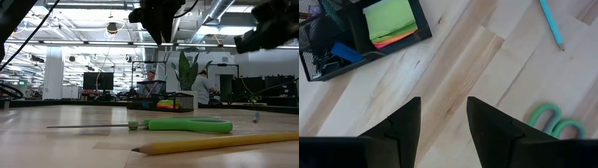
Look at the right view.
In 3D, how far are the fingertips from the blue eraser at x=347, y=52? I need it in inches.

9.1 in

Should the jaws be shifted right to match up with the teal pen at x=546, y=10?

yes

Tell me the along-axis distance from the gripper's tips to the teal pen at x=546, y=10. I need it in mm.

178 mm

